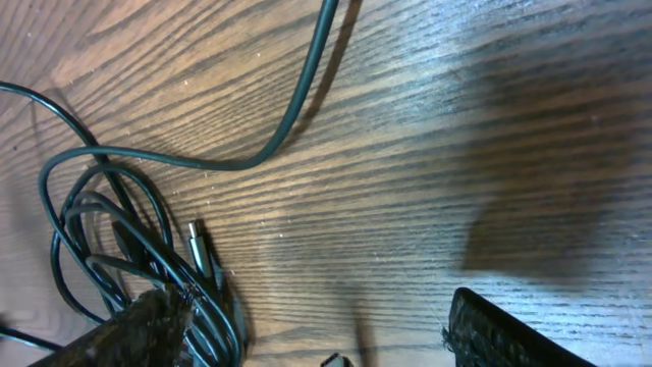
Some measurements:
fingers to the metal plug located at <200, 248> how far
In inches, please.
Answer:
3.6
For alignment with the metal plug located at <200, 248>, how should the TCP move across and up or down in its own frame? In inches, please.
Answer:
left: 2.4, down: 1.0
